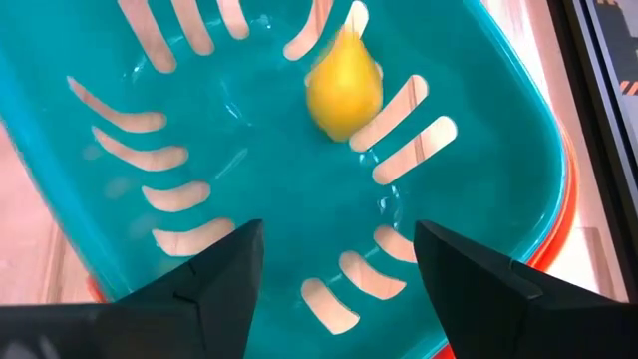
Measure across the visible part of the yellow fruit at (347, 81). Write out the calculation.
True span ~ 4.7 cm
Endpoints: (312, 117), (371, 58)
Span in the image = sqrt((371 - 312)**2 + (117 - 58)**2) = 83 px
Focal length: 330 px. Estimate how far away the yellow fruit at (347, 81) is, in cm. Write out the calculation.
Distance = focal length * true span / span in the image = 330 * 4.7 / 83 = 18.7 cm
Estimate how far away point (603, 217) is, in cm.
23.3
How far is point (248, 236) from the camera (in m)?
0.09
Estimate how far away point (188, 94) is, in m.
0.21
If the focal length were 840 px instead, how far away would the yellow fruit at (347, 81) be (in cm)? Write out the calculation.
Distance = focal length * true span / span in the image = 840 * 4.7 / 83 = 47.6 cm
